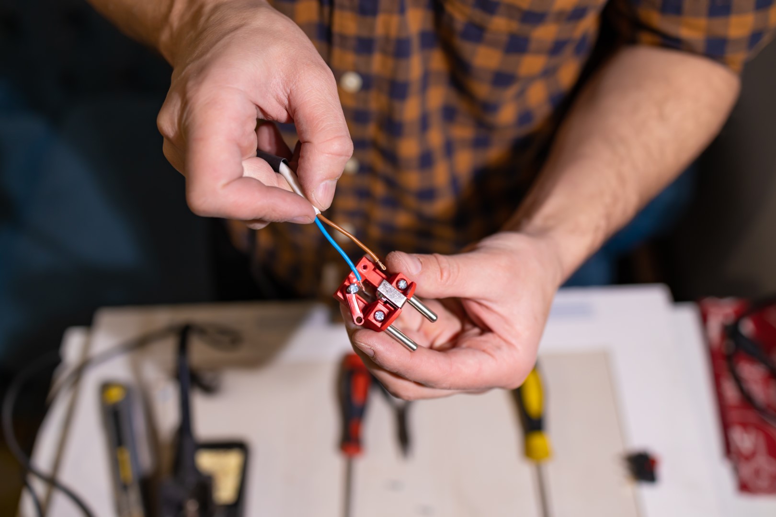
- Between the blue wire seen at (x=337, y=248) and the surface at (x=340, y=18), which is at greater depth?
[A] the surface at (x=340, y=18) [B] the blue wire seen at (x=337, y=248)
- A
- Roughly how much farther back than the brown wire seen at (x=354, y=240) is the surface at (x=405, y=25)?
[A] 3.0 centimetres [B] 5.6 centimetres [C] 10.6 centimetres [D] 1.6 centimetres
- B
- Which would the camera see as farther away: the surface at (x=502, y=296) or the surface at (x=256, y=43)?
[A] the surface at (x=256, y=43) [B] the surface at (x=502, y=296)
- B
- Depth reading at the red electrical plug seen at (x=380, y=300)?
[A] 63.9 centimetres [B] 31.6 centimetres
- B
